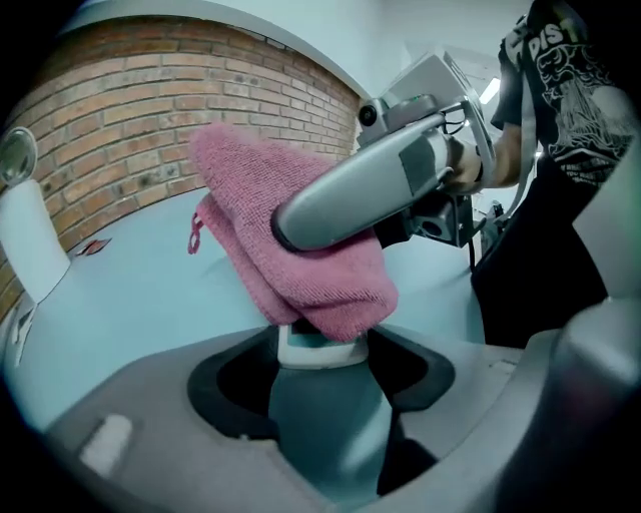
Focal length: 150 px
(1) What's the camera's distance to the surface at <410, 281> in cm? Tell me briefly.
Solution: Maybe 16.1 cm.
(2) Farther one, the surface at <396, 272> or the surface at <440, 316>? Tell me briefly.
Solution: It would be the surface at <396, 272>.
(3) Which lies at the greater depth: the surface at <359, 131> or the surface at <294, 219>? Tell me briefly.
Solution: I'd go with the surface at <359, 131>.
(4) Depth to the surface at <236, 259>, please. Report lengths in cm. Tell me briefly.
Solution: Estimated at 8.2 cm.
